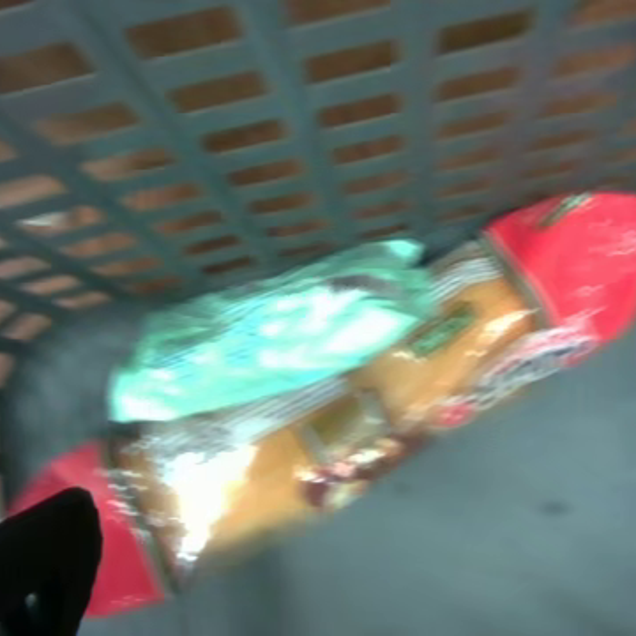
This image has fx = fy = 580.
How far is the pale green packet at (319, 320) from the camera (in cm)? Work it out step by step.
Physical span ~ 13.0 cm
Opposite edges: (114, 385), (431, 285)
Span in the image = sqrt((431 - 114)**2 + (385 - 285)**2) = 332 px
Depth = focal length * physical span / span in the image = 580 * 13.0 / 332 = 22.7 cm
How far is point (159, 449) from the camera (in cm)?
22.3
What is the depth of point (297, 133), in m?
0.18
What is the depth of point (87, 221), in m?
0.20
